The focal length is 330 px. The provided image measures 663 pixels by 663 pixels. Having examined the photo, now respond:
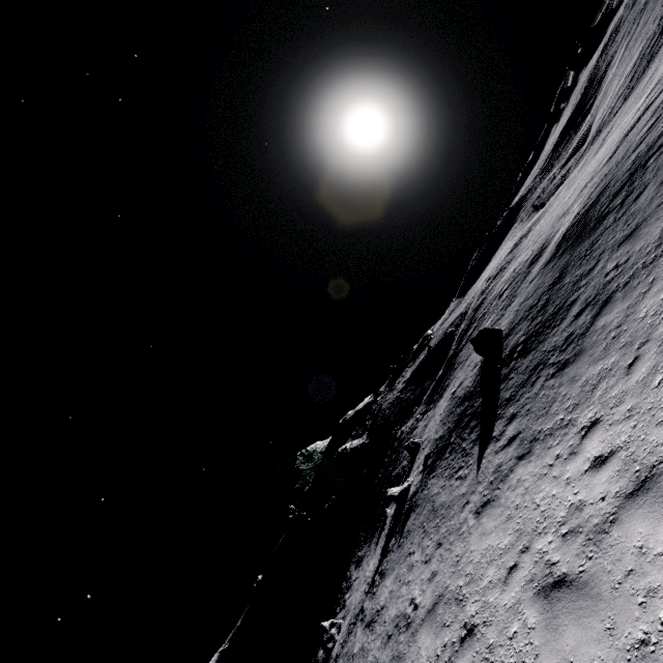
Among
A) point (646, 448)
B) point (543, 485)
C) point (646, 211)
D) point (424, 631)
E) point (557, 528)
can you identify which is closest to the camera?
point (646, 448)

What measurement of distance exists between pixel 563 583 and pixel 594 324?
6.34 meters

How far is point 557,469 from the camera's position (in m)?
6.12

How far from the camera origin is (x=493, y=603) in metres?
5.41

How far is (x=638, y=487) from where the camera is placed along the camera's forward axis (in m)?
4.03

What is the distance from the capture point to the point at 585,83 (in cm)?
4894

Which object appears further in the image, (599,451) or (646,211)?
(646,211)

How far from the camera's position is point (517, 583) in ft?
16.8

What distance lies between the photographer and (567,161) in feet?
117

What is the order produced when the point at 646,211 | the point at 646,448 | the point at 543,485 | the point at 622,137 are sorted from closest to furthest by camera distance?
1. the point at 646,448
2. the point at 543,485
3. the point at 646,211
4. the point at 622,137

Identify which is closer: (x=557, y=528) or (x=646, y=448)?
(x=646, y=448)

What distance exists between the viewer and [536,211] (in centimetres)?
3528

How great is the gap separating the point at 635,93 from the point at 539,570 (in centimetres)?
2860

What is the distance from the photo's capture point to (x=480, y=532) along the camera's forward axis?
7504 millimetres

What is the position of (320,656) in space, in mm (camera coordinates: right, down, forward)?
(-710, 21201, 21641)

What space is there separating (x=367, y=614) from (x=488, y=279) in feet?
95.4

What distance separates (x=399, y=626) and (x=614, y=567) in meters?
7.50

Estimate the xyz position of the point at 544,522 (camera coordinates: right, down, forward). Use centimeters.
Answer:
(351, 315, 546)

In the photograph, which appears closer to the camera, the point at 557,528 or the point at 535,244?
the point at 557,528

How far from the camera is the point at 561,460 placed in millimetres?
6184

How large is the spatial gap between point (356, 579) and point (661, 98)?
30.3 m

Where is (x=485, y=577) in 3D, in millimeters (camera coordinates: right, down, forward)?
(2866, 4584, 6176)

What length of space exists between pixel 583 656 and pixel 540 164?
69304 mm
